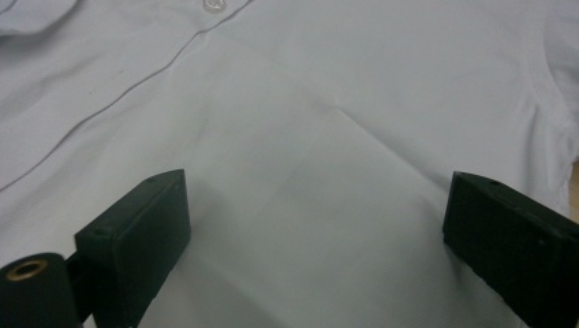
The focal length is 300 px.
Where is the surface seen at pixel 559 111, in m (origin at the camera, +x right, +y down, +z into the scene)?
(0.114, -0.022, 0.124)

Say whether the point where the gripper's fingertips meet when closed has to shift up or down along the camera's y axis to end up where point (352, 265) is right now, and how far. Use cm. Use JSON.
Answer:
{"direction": "down", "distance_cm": 2.7}

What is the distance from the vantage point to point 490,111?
124mm

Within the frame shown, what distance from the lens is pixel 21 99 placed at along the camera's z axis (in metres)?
0.128

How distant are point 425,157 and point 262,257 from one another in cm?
7.2

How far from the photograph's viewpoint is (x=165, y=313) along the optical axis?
0.294 ft

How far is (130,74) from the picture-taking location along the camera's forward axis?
0.135 metres

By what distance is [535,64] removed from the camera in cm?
13.6

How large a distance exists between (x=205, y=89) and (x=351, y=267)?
3.71 inches

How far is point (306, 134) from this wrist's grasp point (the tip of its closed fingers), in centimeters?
2.0

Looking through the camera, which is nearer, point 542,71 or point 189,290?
point 189,290

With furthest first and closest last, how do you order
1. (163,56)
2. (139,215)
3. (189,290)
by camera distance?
(163,56), (189,290), (139,215)

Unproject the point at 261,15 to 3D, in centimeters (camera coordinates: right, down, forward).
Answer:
(-1.4, -7.7, 15.3)

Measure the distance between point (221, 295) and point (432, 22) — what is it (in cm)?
15.8

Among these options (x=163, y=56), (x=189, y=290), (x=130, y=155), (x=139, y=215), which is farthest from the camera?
(x=163, y=56)

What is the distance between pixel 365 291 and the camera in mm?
92

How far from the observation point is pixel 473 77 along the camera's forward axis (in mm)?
133

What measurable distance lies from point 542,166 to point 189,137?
5.41 inches

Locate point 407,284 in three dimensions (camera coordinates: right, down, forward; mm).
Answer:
(37, 38, 93)

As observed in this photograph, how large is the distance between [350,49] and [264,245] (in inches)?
3.91

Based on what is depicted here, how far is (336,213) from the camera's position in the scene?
0.104 meters

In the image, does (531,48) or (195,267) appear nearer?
(195,267)

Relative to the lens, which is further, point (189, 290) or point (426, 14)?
point (426, 14)

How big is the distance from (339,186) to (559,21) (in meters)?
0.150

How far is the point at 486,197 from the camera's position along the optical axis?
71 millimetres

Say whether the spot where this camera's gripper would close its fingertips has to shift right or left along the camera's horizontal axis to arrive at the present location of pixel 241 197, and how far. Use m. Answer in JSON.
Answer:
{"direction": "left", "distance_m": 0.026}

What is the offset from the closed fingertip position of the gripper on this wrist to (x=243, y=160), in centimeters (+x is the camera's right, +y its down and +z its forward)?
(-2.6, -0.8, 0.2)
